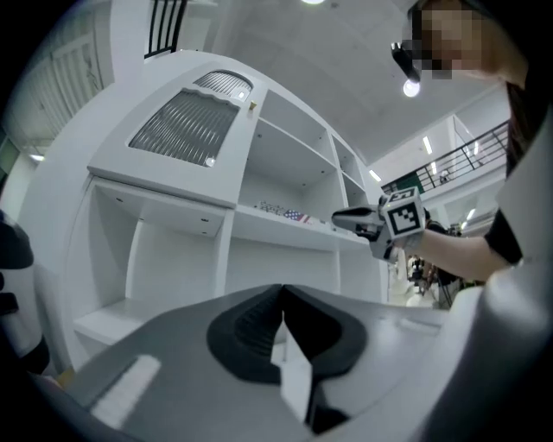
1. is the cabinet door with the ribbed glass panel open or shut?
the door with the ribbed glass is shut.
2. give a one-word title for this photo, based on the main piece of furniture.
cabinet
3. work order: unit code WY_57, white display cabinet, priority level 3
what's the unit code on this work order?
it's WY_57
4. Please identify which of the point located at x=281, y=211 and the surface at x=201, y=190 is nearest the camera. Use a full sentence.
Between the surface at x=201, y=190 and the point located at x=281, y=211, the nearer to the camera turns out to be the surface at x=201, y=190.
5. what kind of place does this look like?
it looks like a large indoor space with bright ceiling lights and an upper level with railings.
